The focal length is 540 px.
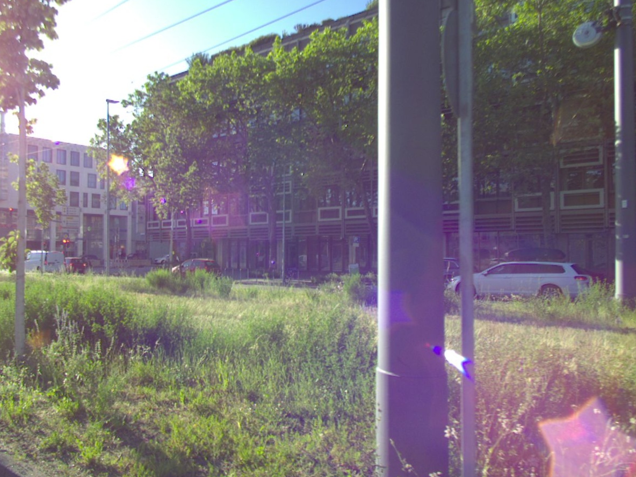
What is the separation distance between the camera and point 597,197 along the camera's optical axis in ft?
116

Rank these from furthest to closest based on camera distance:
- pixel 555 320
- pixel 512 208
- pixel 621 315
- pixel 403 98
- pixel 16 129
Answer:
pixel 512 208, pixel 621 315, pixel 555 320, pixel 16 129, pixel 403 98

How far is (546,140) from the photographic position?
106 feet

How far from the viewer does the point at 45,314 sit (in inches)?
272

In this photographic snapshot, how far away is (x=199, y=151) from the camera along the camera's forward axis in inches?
1440

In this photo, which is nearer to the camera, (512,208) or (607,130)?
(607,130)

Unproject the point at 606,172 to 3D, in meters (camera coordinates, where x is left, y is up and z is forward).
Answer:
(-16.52, 3.77, 34.32)

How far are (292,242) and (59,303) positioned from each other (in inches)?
1747

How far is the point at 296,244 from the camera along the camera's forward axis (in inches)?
2017

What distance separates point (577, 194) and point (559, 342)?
101 feet

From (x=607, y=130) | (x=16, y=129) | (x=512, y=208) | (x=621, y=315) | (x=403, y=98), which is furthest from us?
(x=512, y=208)

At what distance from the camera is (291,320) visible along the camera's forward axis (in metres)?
9.91

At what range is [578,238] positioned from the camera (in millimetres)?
36092

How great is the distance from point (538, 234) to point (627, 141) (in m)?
8.57

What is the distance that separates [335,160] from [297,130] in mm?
3530

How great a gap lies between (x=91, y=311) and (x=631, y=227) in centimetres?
3483

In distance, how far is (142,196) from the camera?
5001cm

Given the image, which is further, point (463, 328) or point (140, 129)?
point (140, 129)

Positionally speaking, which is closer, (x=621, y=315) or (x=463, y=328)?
(x=463, y=328)

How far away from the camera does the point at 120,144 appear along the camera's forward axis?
43.0 m

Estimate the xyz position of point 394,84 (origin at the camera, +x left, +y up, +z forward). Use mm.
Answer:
(-405, 816, 3029)

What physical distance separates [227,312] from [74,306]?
14.9 feet

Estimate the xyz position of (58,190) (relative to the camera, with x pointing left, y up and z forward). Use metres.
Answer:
(13.29, 2.41, 25.82)
